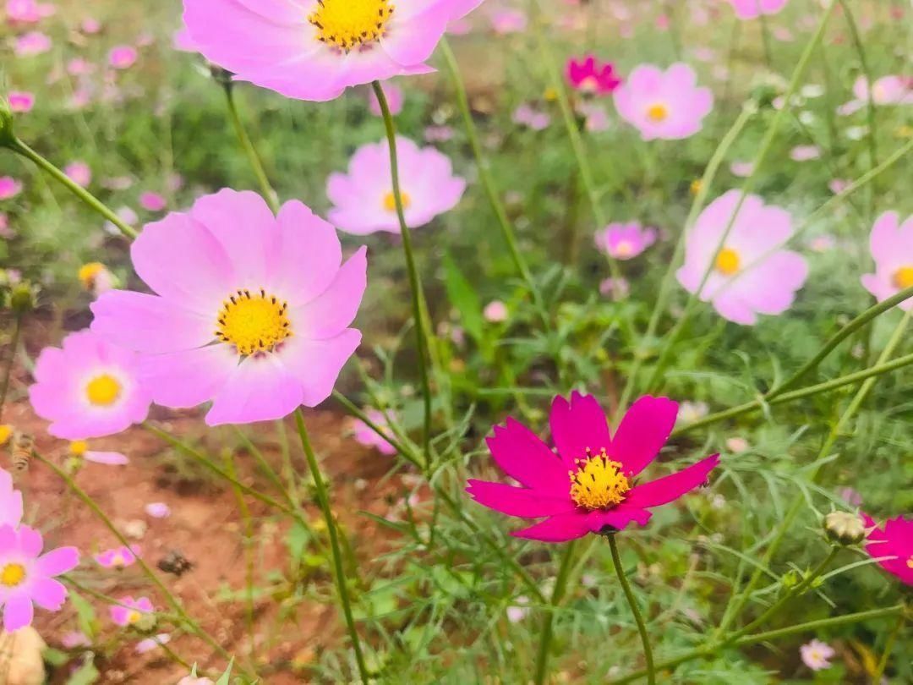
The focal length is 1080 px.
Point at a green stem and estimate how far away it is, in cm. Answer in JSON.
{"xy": [412, 271], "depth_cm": 28.4}
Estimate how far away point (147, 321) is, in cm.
27.5
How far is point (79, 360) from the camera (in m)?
0.364
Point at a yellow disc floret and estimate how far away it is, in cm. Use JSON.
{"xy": [253, 321], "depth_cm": 28.7}
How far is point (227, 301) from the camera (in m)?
0.295
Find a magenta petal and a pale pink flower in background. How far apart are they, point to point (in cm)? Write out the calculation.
Magenta petal: at (517, 500), depth ≈ 27.5 cm
Pale pink flower in background: at (239, 309), depth ≈ 29.2 cm
Difference across the image ≈ 8.9 cm
Depth difference = 29.2 - 27.5 = 1.7 cm
Distance = √(difference across the image² + depth difference²) = √(8.9² + 1.7²) = 9.1 cm
